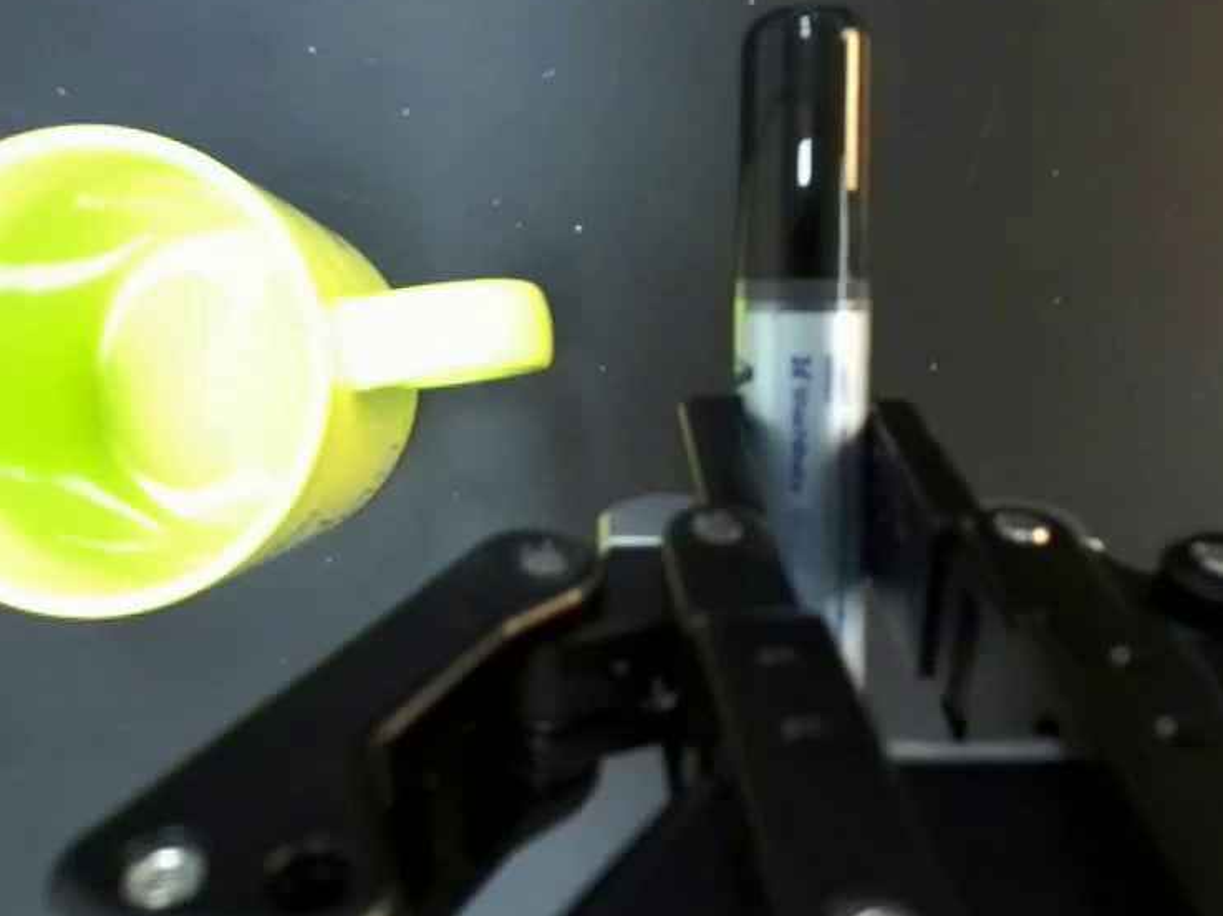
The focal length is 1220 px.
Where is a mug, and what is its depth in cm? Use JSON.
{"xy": [87, 388], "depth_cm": 29.1}
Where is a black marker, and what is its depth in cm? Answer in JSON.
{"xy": [801, 169], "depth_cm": 16.1}
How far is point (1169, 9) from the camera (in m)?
0.305
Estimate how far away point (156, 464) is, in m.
0.297
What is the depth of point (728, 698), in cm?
9.4
